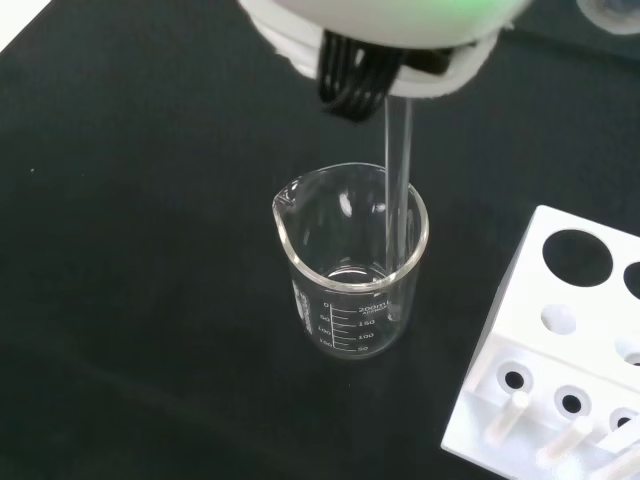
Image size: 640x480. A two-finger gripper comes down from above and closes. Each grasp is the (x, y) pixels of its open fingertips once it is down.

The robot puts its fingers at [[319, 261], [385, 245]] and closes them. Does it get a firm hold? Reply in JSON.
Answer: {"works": false, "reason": "too_narrow"}

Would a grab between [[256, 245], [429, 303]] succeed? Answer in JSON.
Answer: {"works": true}

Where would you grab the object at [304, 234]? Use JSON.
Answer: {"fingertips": [[258, 255], [440, 253]]}

